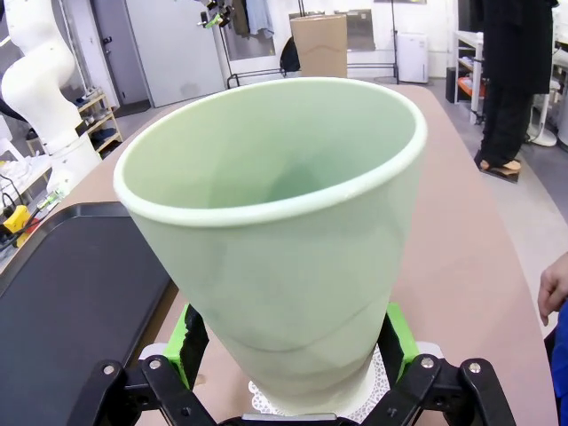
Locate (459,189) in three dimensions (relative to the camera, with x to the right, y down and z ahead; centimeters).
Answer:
(18.0, -3.6, 30.1)

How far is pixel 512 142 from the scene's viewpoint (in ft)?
5.205

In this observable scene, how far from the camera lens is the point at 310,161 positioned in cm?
11.9

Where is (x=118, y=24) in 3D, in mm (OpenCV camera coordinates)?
(-2353, -2802, 3473)

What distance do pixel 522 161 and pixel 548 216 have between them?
60.0 cm

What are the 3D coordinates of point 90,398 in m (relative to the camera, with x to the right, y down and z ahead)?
(-0.057, 0.050, 0.071)

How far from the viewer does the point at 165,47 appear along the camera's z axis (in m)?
3.424

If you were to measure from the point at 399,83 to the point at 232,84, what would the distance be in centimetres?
204.7

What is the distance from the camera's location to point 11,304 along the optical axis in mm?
259

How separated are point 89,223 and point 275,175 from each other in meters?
0.337

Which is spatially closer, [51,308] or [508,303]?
[508,303]

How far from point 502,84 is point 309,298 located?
1.942 metres

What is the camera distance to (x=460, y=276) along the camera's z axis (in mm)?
221

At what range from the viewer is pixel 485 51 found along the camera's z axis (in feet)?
4.605

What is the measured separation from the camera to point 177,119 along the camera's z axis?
0.097 m

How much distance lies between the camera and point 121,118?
12.772ft

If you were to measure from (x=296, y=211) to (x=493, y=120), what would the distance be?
2159mm

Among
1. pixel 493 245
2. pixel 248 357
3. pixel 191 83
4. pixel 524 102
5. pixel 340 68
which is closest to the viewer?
pixel 248 357

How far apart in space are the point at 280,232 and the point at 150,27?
4.360m

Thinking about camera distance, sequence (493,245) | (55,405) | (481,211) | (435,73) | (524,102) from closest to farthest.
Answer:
(55,405) < (493,245) < (481,211) < (524,102) < (435,73)

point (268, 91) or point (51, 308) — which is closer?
point (268, 91)

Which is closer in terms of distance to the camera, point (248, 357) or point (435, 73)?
point (248, 357)

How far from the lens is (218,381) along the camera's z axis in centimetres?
18.8
